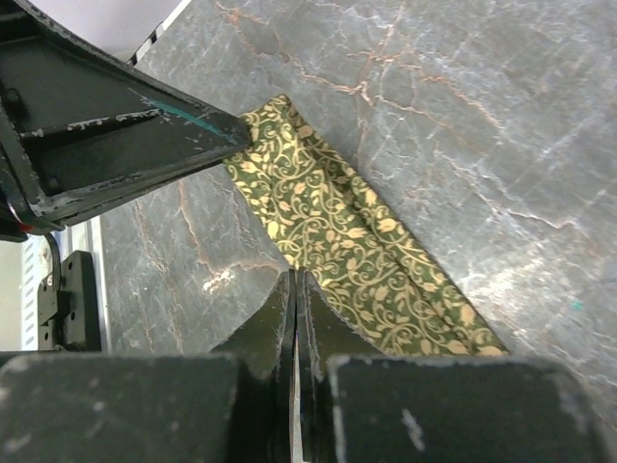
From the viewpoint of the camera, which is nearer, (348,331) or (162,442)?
(162,442)

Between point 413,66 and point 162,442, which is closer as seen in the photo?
point 162,442

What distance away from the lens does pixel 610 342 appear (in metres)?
0.123

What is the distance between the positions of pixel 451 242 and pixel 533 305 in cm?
3.5

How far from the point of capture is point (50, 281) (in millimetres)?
313

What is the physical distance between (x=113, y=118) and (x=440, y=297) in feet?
0.431

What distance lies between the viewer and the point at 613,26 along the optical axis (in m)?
0.138

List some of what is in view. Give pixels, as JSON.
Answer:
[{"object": "tie", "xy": [348, 242]}]

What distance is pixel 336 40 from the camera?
0.209 meters

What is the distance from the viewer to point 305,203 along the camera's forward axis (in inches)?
6.55

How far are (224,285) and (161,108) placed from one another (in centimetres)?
10.1

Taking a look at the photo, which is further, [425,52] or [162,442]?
[425,52]

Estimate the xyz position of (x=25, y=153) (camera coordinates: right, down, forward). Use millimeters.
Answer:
(-84, -23, 122)

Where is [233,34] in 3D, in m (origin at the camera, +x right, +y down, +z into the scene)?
(-0.047, -0.125, 0.262)

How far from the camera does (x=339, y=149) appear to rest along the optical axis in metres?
0.195

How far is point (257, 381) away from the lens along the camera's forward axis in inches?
1.63

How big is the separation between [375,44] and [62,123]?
0.449ft

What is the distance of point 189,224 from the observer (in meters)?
0.250
